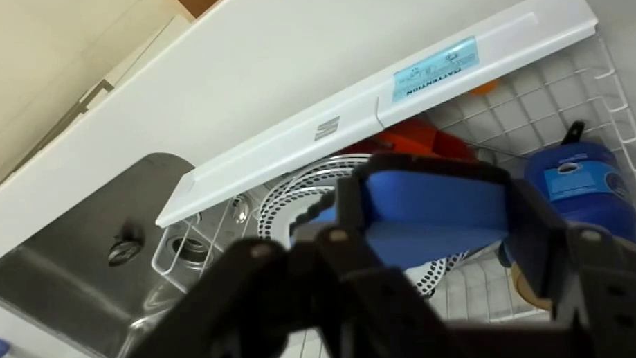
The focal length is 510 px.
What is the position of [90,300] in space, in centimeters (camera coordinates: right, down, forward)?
(-56.3, 29.9, 130.1)

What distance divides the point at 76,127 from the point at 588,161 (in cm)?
70.0

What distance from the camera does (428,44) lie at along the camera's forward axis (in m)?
0.595

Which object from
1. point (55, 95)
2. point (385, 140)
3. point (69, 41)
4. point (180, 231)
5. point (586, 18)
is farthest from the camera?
point (55, 95)

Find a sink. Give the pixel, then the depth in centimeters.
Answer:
(100,257), 120.6 centimeters

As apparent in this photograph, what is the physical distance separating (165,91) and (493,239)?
613 millimetres

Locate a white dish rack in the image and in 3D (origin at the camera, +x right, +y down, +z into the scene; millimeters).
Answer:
(376, 103), at (62, -81, 536)

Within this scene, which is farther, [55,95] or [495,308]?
[55,95]

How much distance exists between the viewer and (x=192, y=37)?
0.637m

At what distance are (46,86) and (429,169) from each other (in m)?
2.000

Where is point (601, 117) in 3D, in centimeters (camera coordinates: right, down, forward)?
(32.8, -7.1, 57.3)

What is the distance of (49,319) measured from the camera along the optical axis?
4.048 feet

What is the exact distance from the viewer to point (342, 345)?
4.31 inches

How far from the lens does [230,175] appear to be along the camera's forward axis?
636 millimetres

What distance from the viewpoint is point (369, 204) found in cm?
15.5

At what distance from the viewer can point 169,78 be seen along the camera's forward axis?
68.6 cm

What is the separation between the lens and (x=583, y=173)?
0.546m

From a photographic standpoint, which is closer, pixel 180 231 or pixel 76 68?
pixel 180 231

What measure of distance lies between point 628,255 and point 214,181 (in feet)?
1.886
